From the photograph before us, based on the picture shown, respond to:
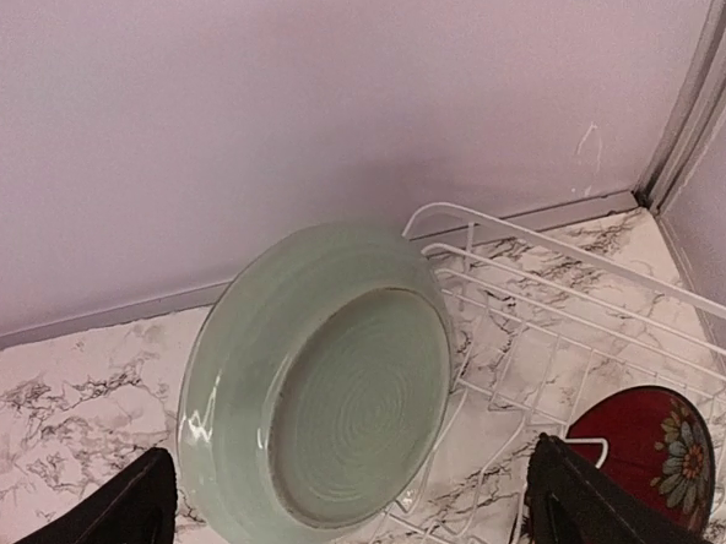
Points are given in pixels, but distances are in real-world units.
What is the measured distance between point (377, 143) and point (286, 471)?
0.21 meters

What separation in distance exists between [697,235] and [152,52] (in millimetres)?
474

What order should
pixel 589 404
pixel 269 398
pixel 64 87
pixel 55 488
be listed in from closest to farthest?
1. pixel 269 398
2. pixel 64 87
3. pixel 589 404
4. pixel 55 488

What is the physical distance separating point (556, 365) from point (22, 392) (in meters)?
0.58

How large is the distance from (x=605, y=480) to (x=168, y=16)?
0.26 meters

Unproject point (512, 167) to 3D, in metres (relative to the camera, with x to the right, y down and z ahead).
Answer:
(0.123, -0.085, 0.327)

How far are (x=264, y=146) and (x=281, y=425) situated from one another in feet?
0.60

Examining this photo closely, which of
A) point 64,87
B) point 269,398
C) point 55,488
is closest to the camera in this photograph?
point 269,398

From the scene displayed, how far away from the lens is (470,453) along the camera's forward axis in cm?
29.1

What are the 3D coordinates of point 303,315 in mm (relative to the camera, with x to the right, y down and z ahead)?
(-25, 18, 174)

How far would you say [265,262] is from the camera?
176mm

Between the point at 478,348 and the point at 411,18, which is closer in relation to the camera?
the point at 411,18

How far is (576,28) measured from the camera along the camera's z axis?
21.5 cm

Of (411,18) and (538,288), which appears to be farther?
(538,288)

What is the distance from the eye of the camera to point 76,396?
1.212 feet

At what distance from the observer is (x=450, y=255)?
1.218ft

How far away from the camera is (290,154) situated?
0.28m

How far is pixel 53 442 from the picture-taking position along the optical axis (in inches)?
13.68

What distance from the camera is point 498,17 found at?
207 mm

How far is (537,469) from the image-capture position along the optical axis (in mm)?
92

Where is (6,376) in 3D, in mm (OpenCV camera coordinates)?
(-459, 141, 400)

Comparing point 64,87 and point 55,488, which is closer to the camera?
point 64,87

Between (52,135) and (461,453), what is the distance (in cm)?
36.9
